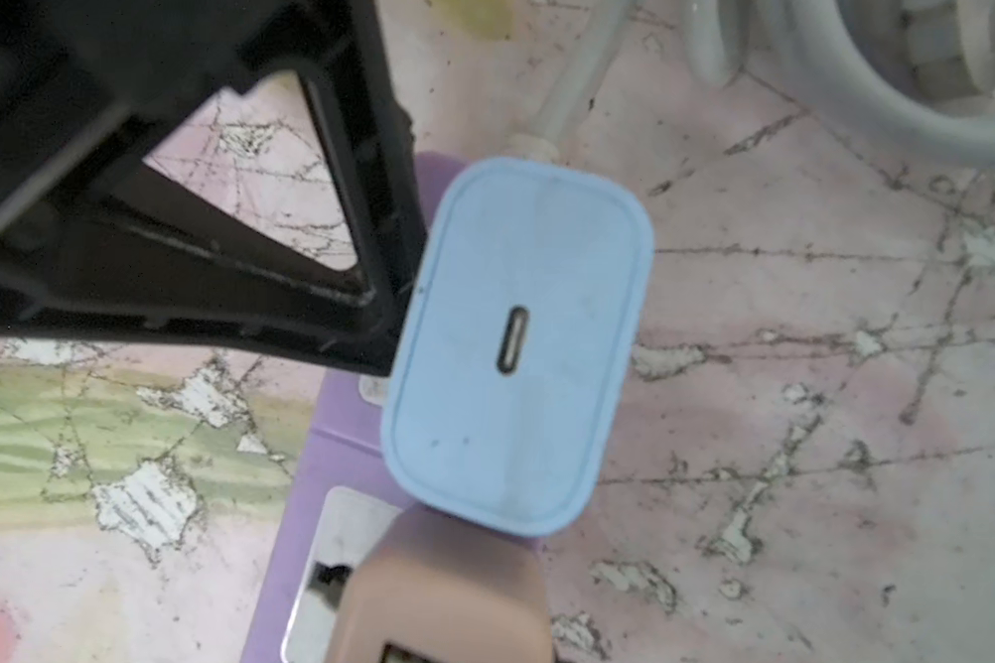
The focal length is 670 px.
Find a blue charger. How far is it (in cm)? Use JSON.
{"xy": [539, 254], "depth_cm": 8.2}
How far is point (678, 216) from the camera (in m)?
0.153
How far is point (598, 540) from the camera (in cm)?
14.9
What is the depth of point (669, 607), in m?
0.145
